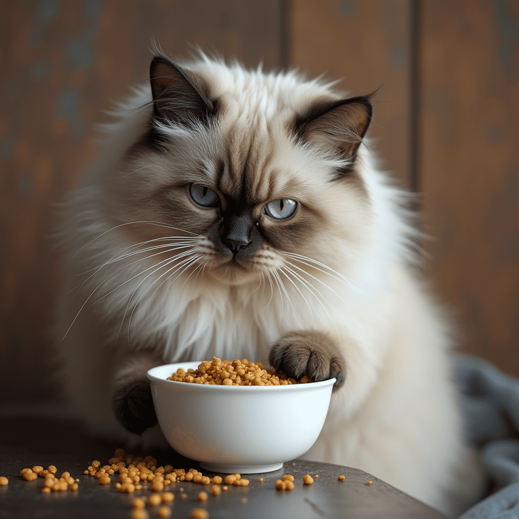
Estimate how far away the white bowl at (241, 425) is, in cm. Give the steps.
Opposite edges: (146, 374), (331, 395)
Real size ≈ 9.4 cm
Size in the image = √((331 − 146)² + (395 − 374)²) = 186 px
Focal length ≈ 1290 px
Distance = focal length × real size ÷ size in the image = 1290 × 9.4 ÷ 186 = 65.2 cm
